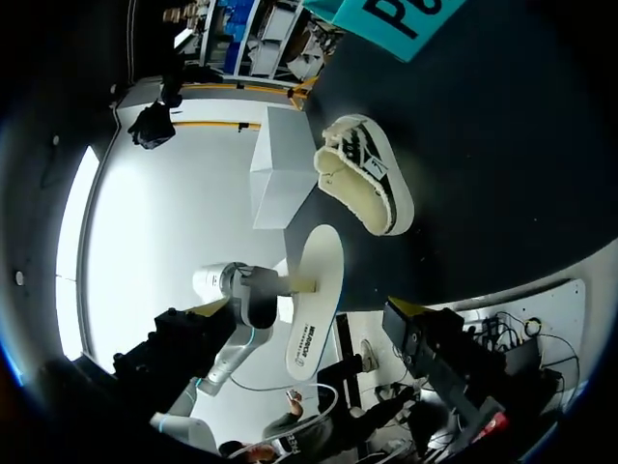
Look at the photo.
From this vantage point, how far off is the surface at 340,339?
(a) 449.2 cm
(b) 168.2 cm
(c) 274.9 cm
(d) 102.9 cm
(b) 168.2 cm
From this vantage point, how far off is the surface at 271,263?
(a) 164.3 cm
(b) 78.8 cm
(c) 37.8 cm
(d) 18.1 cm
(a) 164.3 cm
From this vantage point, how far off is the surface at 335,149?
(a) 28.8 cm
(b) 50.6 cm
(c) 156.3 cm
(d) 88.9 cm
(a) 28.8 cm
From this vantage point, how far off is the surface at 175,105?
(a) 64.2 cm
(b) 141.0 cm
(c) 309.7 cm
(b) 141.0 cm
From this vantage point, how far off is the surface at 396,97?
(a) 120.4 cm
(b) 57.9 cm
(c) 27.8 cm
(c) 27.8 cm
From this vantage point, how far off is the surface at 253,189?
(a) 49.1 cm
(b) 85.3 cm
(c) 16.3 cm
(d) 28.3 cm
(b) 85.3 cm
